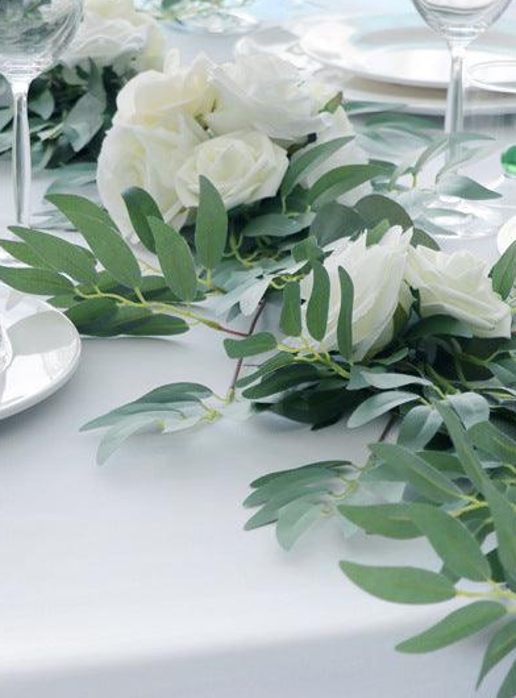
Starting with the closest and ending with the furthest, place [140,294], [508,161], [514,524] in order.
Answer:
1. [514,524]
2. [140,294]
3. [508,161]

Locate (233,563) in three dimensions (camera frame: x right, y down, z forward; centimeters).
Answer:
(-1, 9, 72)

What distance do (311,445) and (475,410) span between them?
99mm

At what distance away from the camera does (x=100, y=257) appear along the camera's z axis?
882 mm

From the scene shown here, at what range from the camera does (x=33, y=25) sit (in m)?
0.99

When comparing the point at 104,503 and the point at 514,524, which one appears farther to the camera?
the point at 104,503

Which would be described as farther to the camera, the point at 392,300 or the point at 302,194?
the point at 302,194

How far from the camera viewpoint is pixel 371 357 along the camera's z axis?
2.72 ft

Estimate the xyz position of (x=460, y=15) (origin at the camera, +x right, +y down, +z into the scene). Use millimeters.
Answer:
(144, -238, 1181)

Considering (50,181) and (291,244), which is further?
(50,181)

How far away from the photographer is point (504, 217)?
116cm

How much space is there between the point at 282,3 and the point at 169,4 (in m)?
0.20

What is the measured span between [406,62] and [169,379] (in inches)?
26.2

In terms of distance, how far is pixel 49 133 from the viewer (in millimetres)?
1235

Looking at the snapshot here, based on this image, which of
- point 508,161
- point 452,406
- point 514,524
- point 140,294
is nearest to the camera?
point 514,524

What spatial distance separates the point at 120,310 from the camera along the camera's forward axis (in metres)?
0.94

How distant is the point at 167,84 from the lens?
3.28 ft

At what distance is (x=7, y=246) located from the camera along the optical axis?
0.88 m

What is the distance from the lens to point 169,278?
87cm

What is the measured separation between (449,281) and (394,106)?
58cm

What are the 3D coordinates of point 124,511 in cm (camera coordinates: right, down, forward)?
(-6, 8, 76)

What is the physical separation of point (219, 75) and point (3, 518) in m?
0.35

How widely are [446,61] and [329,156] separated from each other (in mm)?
543
